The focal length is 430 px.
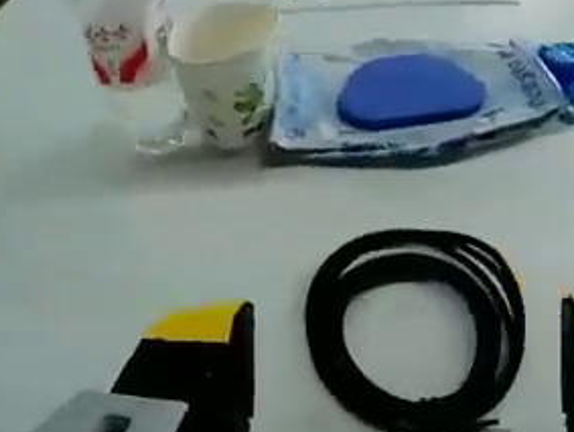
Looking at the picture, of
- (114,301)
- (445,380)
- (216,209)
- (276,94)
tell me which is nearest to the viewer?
(445,380)

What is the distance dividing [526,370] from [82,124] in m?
0.346

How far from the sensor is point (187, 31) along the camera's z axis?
245 millimetres

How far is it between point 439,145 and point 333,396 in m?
0.166

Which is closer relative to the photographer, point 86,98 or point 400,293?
point 400,293

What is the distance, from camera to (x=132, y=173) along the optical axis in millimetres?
283

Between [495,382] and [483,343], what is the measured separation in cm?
2.1

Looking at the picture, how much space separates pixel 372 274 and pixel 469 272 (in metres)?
0.051

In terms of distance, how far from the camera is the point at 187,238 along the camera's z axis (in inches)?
9.80

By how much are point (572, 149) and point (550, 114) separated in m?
0.031

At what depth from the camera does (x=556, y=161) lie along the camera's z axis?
251 millimetres

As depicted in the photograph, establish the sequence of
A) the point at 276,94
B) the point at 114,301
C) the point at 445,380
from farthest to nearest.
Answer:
the point at 276,94 > the point at 114,301 > the point at 445,380

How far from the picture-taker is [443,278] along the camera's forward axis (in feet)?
0.687

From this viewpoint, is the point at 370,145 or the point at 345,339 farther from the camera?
the point at 370,145

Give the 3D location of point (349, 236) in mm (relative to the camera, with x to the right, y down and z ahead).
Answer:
(35, 11, 239)

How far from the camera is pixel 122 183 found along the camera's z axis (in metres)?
0.279

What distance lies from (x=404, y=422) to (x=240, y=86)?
19.4 cm

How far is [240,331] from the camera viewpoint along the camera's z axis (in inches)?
4.07

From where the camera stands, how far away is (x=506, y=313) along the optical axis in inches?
7.41

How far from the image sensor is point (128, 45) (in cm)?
21.7

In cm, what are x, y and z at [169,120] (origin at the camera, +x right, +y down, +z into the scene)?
(-9.1, -6.6, 31.1)

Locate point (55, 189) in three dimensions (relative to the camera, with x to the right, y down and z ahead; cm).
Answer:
(-17.0, -0.8, 28.0)

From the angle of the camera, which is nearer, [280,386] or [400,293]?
[280,386]
